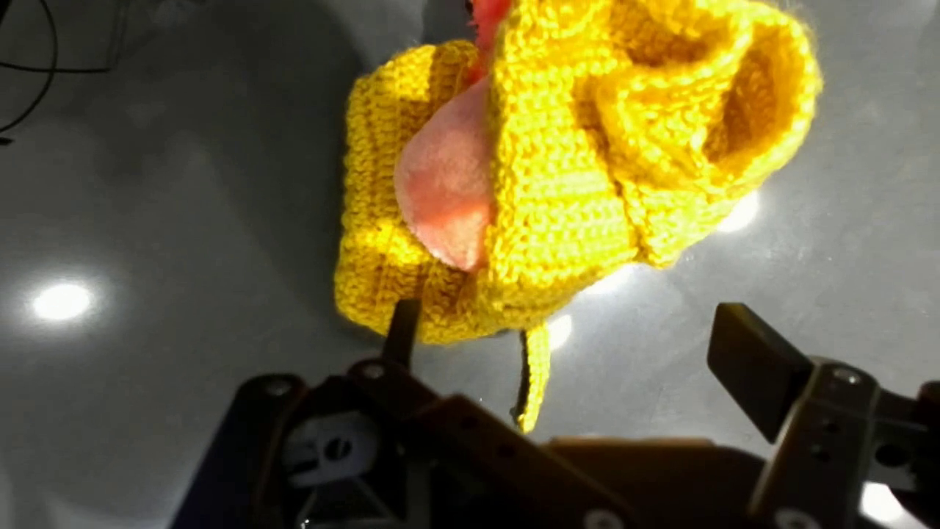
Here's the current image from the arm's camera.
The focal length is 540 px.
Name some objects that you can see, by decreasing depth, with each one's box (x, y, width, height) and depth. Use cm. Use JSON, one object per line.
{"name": "pink plush toy", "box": [394, 0, 117, 271], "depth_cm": 20.2}
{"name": "yellow crocheted hat", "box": [336, 0, 486, 431], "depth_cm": 17.8}

